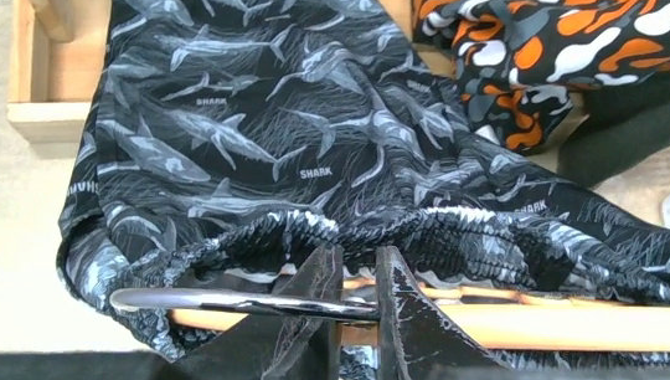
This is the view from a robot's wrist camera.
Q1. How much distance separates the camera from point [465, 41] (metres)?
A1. Point [465, 41] appears at a camera distance of 0.454 metres.

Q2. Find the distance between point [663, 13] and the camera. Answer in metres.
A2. Point [663, 13] sits 0.272 metres from the camera.

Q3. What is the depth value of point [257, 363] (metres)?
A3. The range from the camera to point [257, 363] is 0.073 metres.

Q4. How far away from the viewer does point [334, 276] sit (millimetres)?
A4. Point [334, 276] sits 120 millimetres from the camera.

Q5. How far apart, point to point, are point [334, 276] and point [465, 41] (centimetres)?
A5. The vector from point [334, 276] to point [465, 41] has a length of 38.4 centimetres.

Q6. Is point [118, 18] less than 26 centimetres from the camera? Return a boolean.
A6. False

